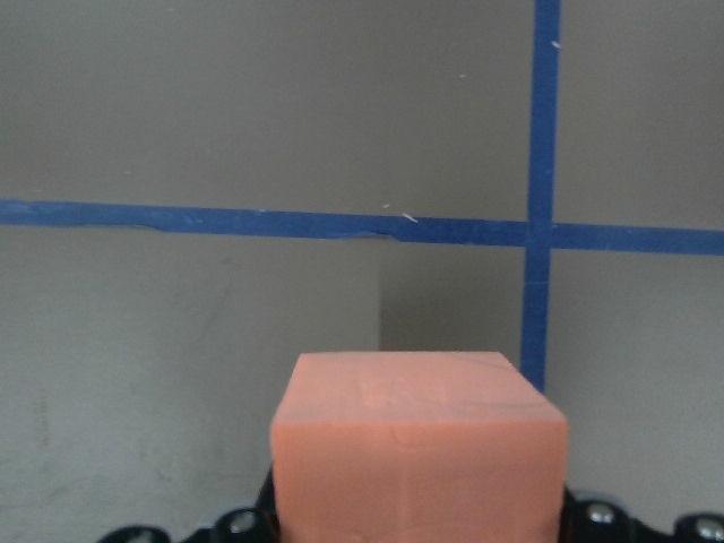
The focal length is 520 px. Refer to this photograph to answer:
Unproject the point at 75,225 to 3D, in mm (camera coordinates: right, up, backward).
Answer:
(-113, 16, -201)

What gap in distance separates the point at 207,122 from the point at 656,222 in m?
0.177

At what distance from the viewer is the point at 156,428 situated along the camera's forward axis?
20.8 centimetres

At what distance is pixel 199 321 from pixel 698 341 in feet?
0.645

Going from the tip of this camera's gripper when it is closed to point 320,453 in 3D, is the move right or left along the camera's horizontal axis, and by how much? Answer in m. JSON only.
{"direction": "left", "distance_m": 0.020}

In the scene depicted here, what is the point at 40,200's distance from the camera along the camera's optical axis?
0.200 meters

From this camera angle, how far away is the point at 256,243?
20.2 centimetres

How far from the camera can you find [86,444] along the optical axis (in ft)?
0.683

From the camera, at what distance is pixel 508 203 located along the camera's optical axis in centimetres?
20.1

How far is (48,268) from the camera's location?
7.97 inches

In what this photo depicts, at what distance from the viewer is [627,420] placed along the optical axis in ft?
0.683

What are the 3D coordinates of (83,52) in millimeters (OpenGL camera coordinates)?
(-108, 82, -197)

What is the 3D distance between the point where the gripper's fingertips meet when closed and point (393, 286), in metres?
0.069

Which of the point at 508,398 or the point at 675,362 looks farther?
the point at 675,362

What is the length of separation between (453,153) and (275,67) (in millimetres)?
75

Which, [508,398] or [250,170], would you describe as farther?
[250,170]

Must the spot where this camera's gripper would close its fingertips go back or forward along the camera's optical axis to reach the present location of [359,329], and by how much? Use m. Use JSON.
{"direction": "forward", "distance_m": 0.045}

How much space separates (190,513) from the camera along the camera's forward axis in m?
0.211

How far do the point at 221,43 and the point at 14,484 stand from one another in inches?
7.62

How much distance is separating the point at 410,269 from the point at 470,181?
41mm

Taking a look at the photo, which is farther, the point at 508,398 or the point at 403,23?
the point at 403,23

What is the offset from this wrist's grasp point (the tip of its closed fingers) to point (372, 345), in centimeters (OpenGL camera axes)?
(-0.9, 3.0, -4.6)

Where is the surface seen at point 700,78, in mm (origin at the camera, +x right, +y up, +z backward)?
(127, 73, -199)

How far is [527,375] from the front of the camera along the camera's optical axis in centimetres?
20.6

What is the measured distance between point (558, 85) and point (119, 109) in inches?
6.58
